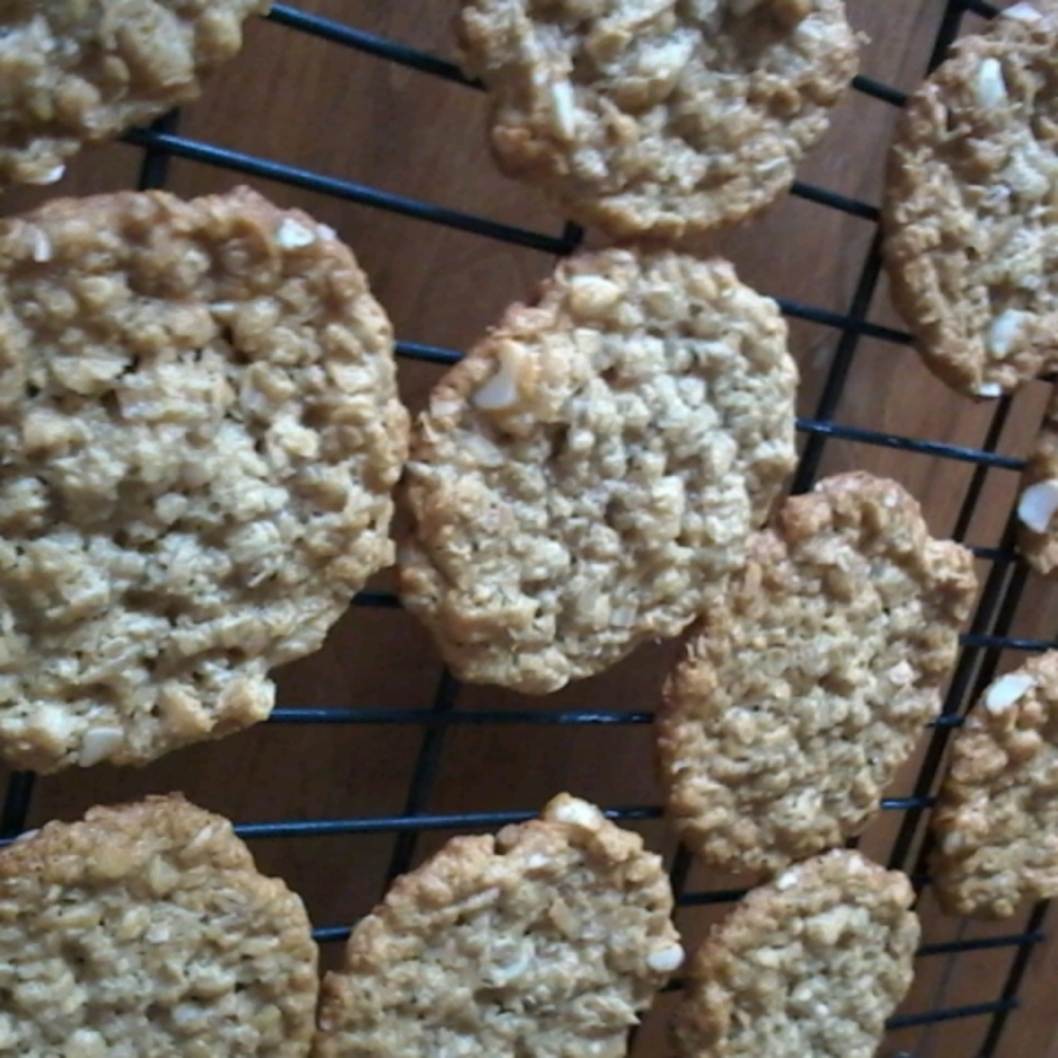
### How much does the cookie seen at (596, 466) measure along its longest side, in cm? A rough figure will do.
7

